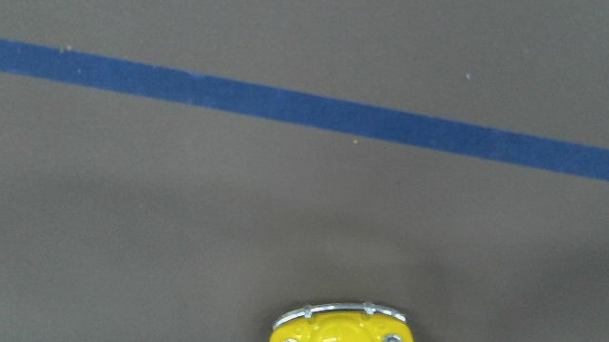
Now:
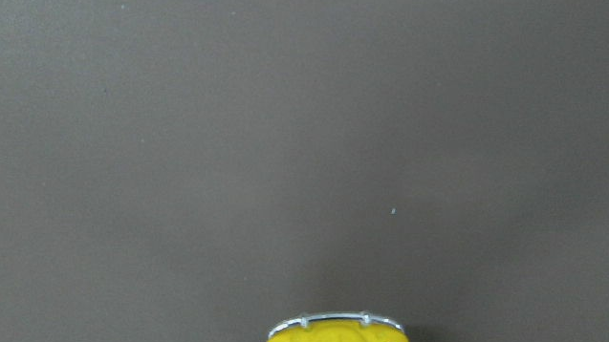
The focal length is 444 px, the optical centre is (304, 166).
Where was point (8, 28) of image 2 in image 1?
out of view
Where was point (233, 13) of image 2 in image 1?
out of view
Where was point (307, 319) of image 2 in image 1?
moved
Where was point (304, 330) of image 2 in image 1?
moved
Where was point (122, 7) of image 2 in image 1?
out of view
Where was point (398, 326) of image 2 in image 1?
moved
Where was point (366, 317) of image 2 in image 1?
moved
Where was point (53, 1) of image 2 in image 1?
out of view
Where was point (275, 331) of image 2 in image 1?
moved
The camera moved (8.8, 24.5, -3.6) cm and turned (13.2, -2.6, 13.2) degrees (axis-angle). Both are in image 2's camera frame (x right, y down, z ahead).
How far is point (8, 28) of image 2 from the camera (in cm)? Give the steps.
Match in image 1: out of view, so can't triangulate
Depth ≈ 17.0 cm
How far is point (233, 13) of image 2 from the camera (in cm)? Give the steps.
Match in image 1: out of view, so can't triangulate
Depth ≈ 16.8 cm
